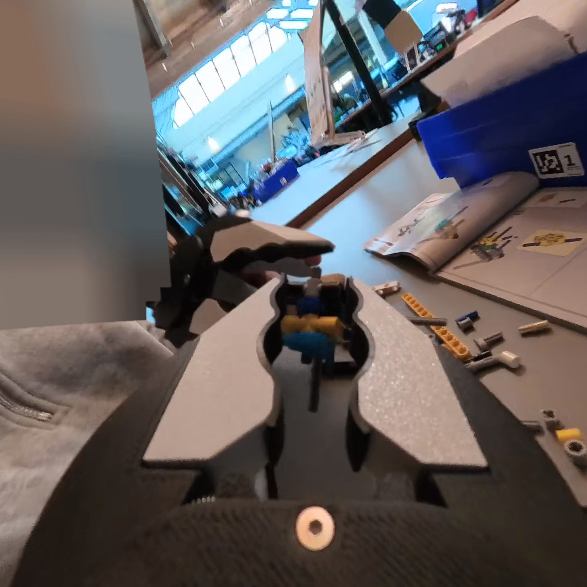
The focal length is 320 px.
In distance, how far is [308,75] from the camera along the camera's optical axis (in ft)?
4.629

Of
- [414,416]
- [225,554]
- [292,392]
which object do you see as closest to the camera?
[225,554]

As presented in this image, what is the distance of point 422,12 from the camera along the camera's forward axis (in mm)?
4853

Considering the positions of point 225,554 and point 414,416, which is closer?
point 225,554

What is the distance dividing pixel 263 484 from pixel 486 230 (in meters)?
0.286

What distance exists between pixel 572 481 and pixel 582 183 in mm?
244

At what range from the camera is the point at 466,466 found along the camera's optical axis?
0.059 m

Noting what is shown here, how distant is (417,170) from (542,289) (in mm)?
472

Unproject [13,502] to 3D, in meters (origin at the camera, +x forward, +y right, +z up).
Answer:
(0.169, -0.140, -0.106)

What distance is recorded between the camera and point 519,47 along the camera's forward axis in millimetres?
214

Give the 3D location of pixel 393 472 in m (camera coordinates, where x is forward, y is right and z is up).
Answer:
(0.065, 0.022, -0.038)

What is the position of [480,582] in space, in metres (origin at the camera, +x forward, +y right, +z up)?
(0.041, 0.026, -0.040)

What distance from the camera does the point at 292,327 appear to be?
132 mm

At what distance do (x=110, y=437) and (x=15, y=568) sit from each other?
0.156 metres

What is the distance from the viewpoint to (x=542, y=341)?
0.561ft

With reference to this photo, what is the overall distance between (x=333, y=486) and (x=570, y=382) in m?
0.139

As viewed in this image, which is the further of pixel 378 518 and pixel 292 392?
pixel 292 392

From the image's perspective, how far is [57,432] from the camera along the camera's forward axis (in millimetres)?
215

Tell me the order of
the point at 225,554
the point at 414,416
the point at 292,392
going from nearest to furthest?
the point at 225,554, the point at 414,416, the point at 292,392

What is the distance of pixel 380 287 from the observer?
327 millimetres

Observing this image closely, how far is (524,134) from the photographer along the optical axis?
0.260 metres
